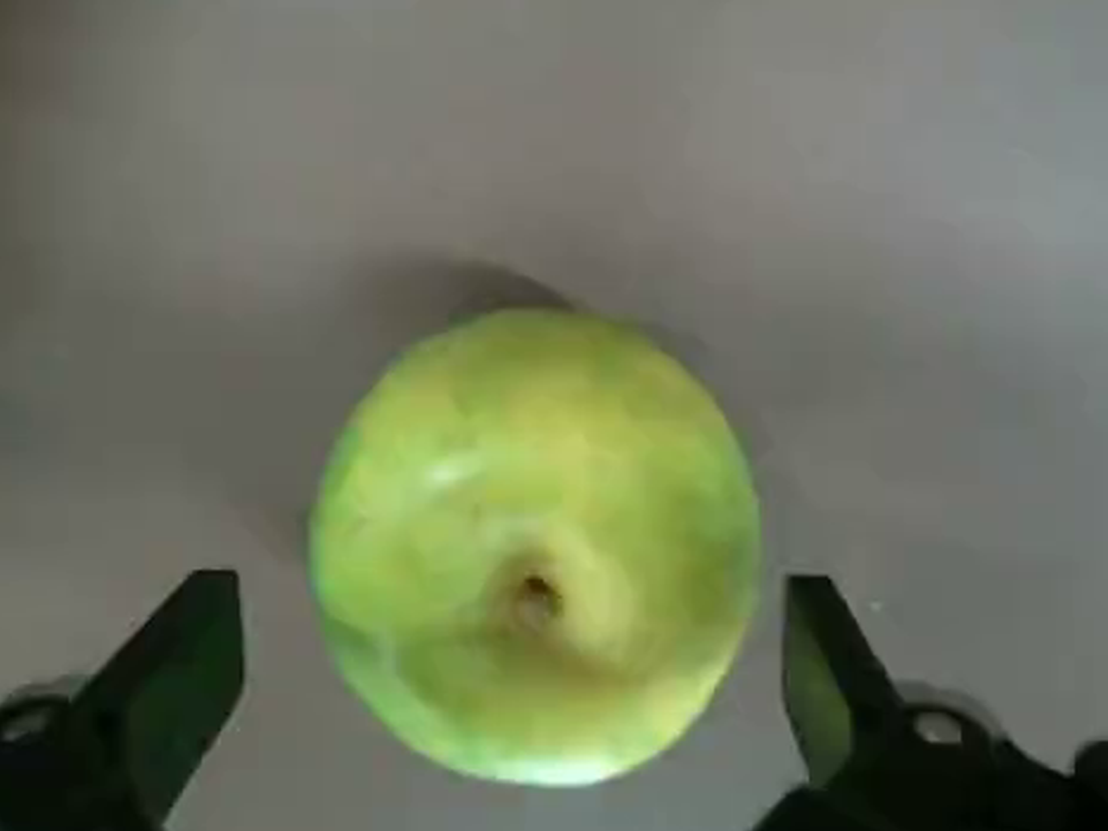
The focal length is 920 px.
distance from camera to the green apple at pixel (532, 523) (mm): 141
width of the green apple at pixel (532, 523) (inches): 3.0
